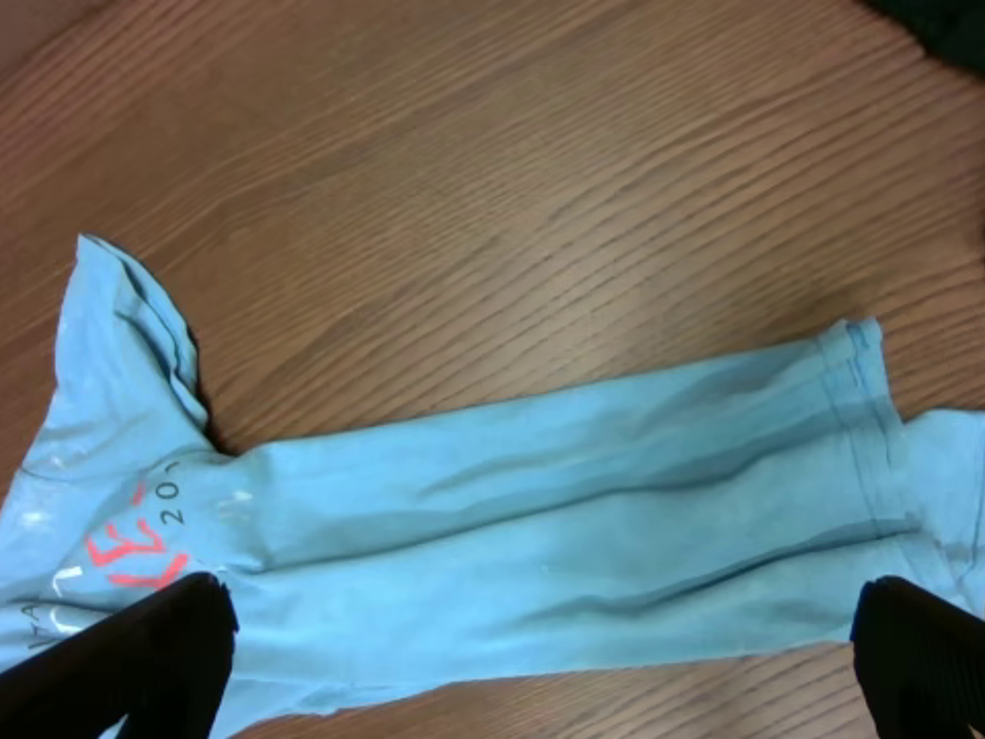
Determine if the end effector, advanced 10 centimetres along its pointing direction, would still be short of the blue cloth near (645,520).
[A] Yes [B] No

A

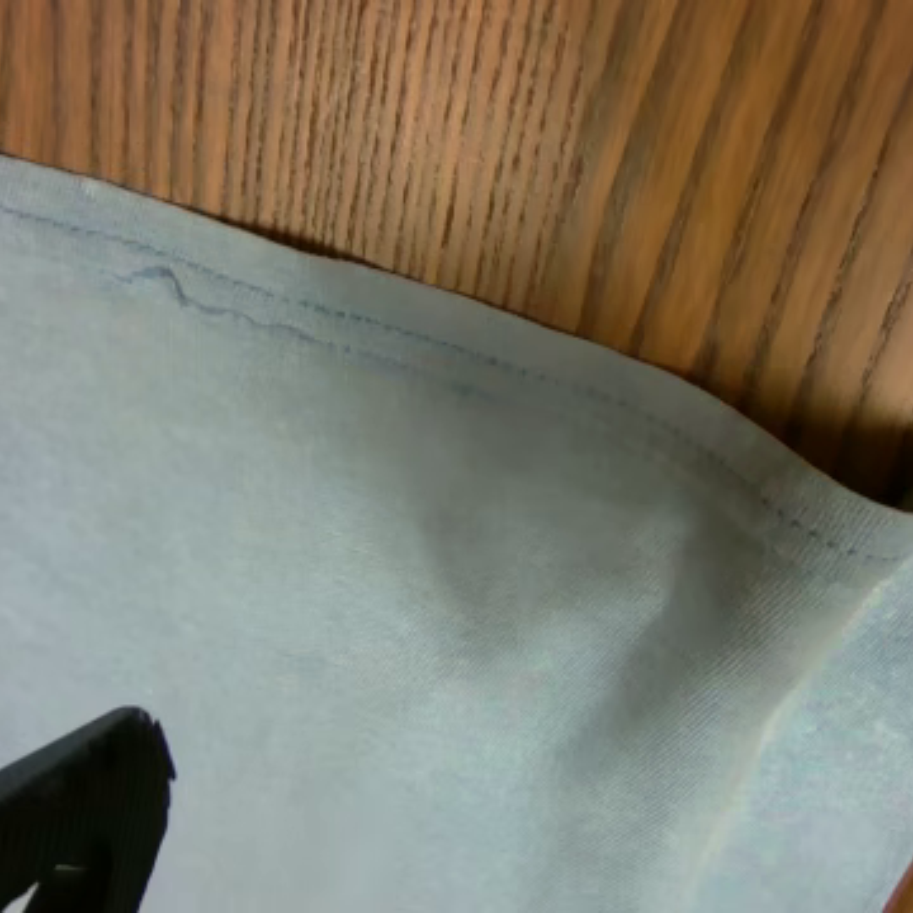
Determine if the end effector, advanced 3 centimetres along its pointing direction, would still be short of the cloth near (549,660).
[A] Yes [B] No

A

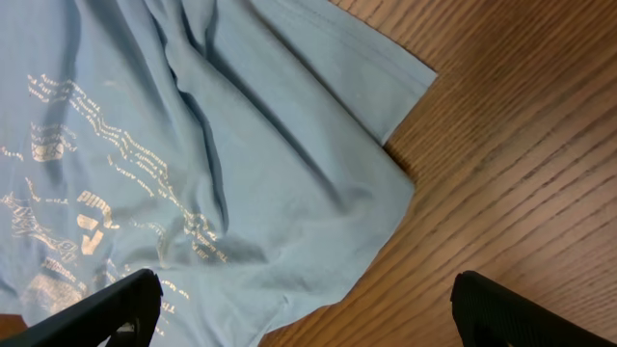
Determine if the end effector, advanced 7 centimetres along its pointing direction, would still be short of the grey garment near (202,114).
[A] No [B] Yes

B

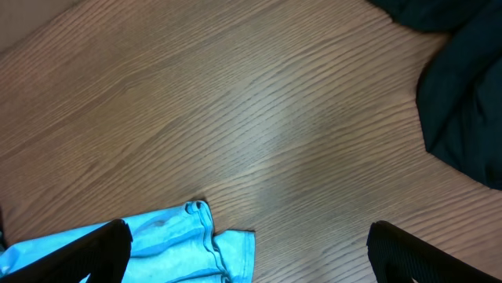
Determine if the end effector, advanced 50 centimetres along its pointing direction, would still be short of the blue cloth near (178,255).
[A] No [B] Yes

A

